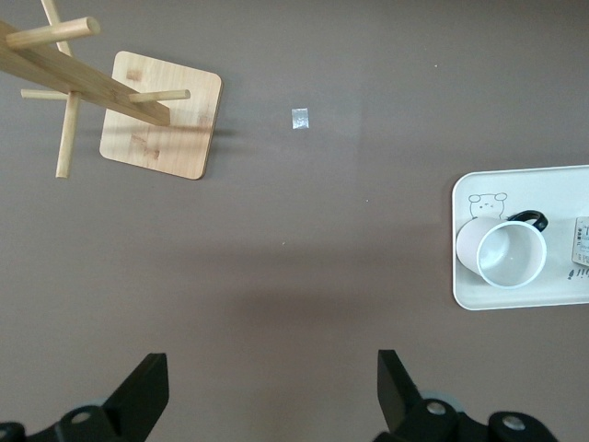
[request] How far am I from the small white scrap at [299, 114], measured at the fingertips (cm)?
[reply] 43.8 centimetres
